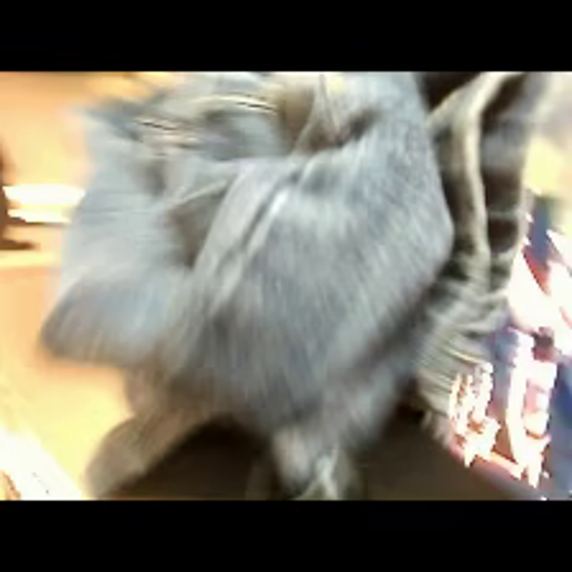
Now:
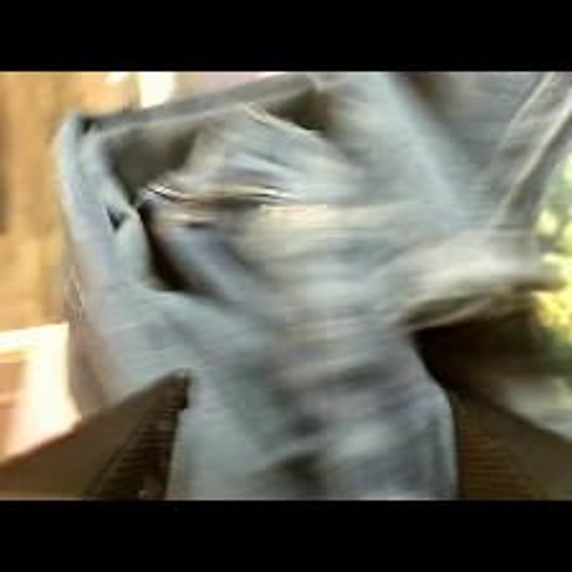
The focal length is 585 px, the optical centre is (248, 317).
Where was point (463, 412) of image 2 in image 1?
on the gripper
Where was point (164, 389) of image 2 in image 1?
on the gripper
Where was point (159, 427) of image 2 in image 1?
on the gripper
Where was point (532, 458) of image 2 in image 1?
on the gripper
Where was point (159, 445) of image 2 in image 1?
on the gripper
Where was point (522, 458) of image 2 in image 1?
on the gripper
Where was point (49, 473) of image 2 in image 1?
on the gripper
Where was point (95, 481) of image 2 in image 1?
on the gripper
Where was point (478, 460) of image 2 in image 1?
on the gripper
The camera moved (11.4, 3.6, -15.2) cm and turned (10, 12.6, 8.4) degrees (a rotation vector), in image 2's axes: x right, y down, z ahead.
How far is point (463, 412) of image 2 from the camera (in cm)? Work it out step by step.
Match in image 1: it moves with the camera, so can't triangulate
Estimated depth: about 14.0 cm
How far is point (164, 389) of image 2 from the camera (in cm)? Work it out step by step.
Match in image 1: it moves with the camera, so can't triangulate
Estimated depth: about 14.9 cm
